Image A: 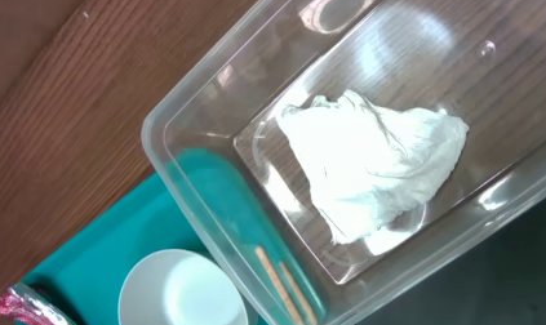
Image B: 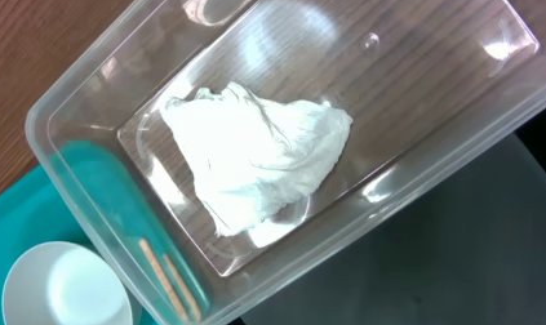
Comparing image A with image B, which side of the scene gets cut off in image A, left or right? right
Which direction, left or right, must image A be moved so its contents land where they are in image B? left
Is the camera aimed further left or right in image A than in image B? left
